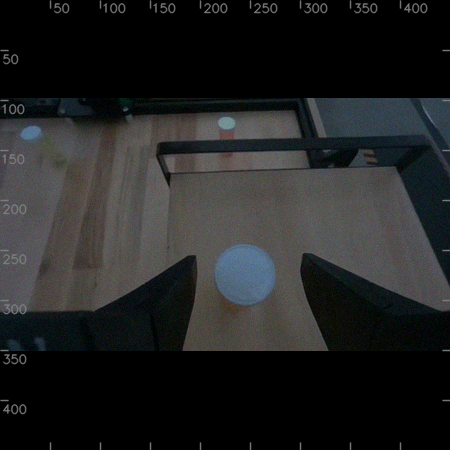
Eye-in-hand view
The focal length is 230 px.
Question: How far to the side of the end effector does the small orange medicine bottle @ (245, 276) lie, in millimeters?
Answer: Looks like 3 millimeters left.

